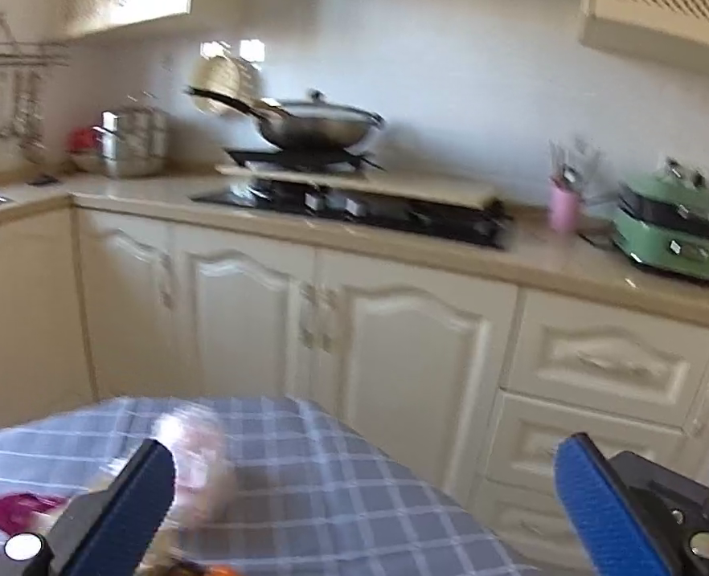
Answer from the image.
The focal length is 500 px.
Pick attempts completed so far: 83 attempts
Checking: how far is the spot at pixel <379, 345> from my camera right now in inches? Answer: 39.8 inches
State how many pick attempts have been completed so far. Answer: So far, 83 pick attempts have been completed.
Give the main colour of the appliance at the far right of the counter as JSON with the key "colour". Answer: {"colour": "green"}
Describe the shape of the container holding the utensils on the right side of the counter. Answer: Roughly cylindrical, like a cup
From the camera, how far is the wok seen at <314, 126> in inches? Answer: 47.0 inches
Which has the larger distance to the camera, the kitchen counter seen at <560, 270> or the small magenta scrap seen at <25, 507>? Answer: the kitchen counter
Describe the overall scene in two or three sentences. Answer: This is a slightly blurry view of a kitchen with cream cabinets and drawers under a countertop that holds a lidded pan, a pot and a green appliance. In the foreground is a table with a checked cloth and a few small items on it. Two gripper fingers with blue pads show at the lower edges.
